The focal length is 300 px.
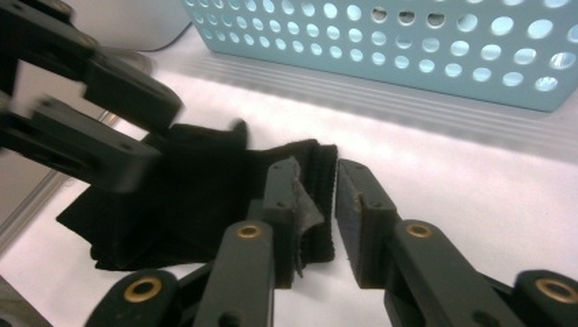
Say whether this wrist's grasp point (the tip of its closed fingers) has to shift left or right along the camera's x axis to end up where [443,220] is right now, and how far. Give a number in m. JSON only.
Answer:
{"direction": "right", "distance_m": 0.072}

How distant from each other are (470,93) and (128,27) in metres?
0.290

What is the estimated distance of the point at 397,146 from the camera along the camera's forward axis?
18.1 cm

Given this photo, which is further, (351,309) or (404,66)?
(404,66)

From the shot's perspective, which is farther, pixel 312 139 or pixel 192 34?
pixel 192 34

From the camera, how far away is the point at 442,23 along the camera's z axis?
0.505 feet

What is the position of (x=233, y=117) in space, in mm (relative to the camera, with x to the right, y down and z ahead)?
(-41, -36, 226)

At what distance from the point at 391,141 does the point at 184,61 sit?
8.11 inches

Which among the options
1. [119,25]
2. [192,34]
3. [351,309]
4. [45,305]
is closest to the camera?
[351,309]

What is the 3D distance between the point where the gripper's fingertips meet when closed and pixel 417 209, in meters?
0.078

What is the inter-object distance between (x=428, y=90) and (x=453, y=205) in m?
0.082

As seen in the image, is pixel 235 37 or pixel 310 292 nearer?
pixel 310 292

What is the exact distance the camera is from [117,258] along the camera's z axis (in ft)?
0.535

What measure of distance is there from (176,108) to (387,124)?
0.128 metres

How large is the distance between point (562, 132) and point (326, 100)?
0.137 meters

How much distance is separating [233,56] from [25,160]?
20.3 cm

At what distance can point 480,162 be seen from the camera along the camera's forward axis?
0.164 metres

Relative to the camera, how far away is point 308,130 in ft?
0.668

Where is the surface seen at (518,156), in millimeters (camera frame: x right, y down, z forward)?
(127, -5, 161)

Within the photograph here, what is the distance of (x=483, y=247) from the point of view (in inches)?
5.57

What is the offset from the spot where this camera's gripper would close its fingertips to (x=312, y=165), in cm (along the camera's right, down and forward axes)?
(0.6, -0.8, 6.6)

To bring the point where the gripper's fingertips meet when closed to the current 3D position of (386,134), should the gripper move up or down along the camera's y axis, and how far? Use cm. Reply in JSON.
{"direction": "up", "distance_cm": 2.8}

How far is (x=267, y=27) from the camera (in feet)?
0.702

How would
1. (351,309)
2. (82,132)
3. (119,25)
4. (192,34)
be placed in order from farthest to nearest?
(192,34)
(119,25)
(351,309)
(82,132)

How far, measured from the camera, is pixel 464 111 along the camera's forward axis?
183 mm

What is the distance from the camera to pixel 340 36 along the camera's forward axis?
0.626 feet

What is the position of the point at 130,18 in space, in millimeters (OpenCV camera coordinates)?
(-142, -132, 265)
